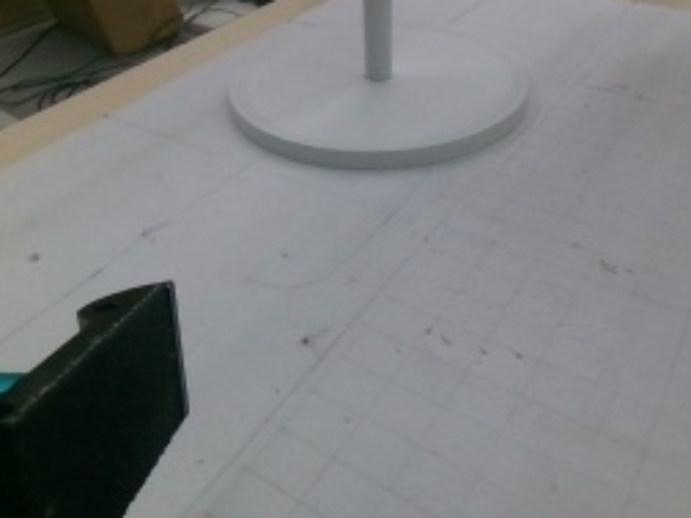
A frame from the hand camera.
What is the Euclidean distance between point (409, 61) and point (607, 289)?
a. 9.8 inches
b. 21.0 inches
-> a
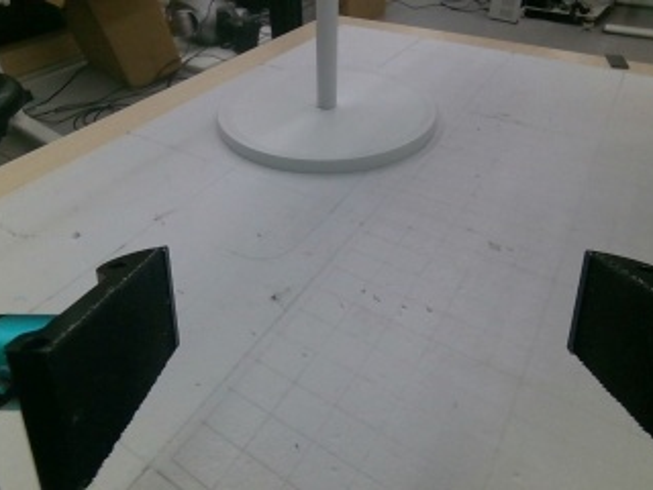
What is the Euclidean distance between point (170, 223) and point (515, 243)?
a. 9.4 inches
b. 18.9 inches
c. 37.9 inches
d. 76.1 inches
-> a
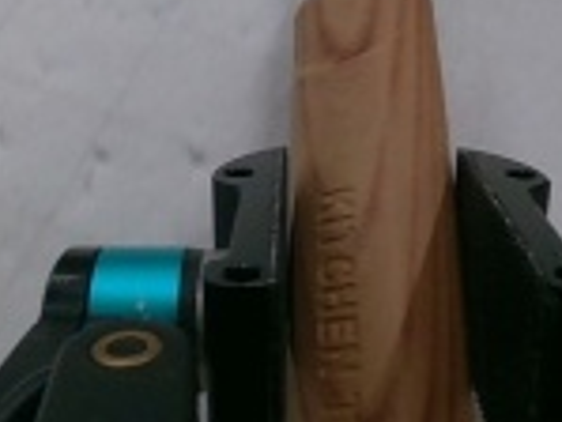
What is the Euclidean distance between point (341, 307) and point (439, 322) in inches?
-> 0.4 inches
